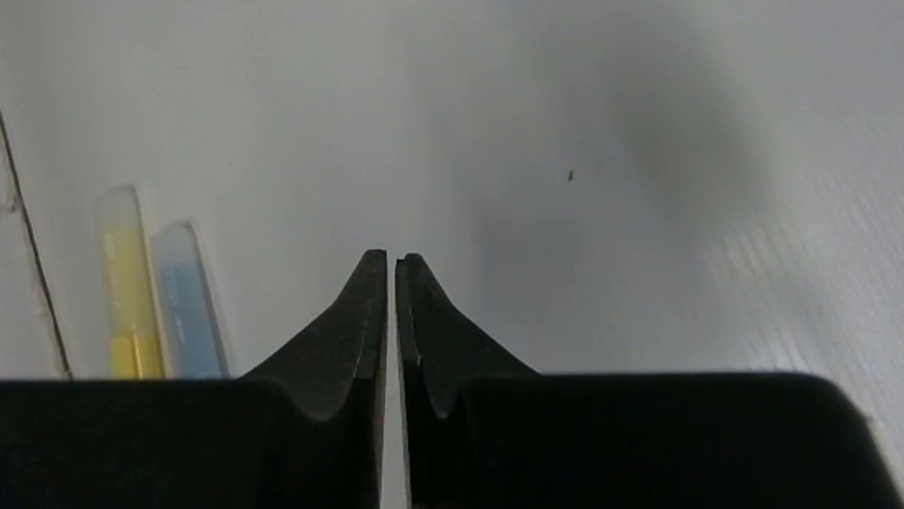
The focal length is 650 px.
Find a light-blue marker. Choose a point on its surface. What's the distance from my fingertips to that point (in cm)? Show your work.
Where the fingertips would meet: pixel (389, 269), depth: about 14.9 cm
Light-blue marker: pixel (194, 341), depth: about 30.6 cm
Ahead = object depth - fingertip depth = 30.6 - 14.9 = 15.7 cm
Right of the fingertips: about -9.5 cm
Down from the fingertips: about 5.7 cm
Straight-line distance = sqrt(ahead^2 + right^2 + down^2) = sqrt(15.7^2 + (-9.5)^2 + 5.7^2) = 19.2 cm
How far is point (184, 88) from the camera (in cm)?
33.0
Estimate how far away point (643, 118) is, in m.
0.24
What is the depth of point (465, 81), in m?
0.27
